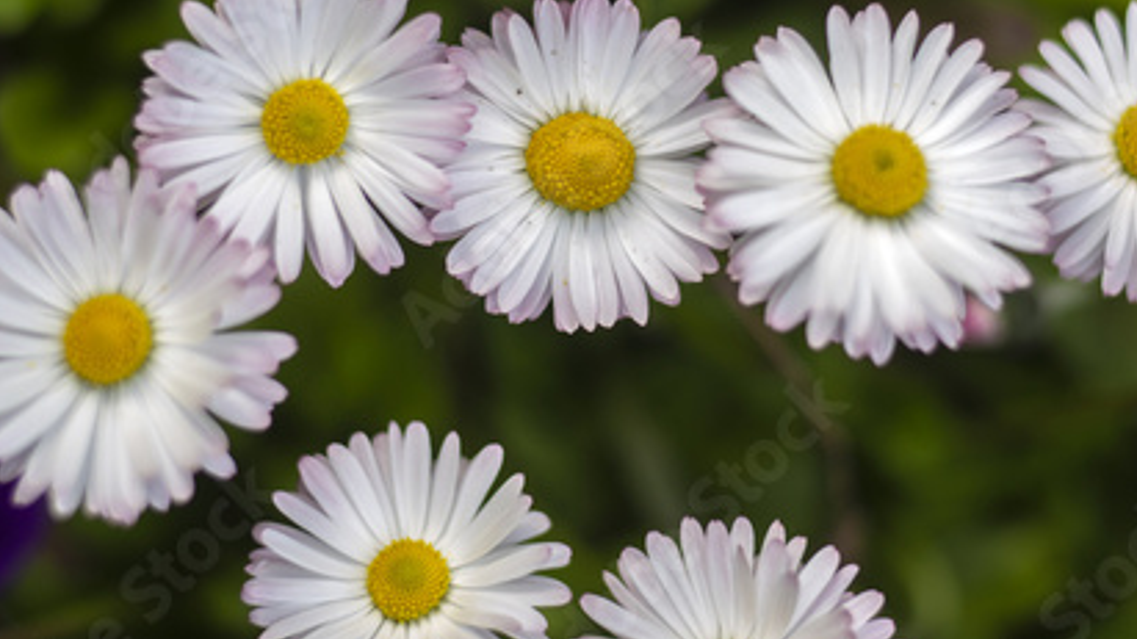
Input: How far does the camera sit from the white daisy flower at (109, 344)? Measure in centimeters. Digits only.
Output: 17.5
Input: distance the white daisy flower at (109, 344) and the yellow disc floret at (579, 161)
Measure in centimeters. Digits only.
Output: 3.6
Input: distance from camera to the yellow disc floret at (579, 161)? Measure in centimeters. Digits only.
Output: 17.9
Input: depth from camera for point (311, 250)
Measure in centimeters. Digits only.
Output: 17.8
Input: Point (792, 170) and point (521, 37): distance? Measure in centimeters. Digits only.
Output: 2.2
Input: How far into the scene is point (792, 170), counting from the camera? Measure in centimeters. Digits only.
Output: 17.6
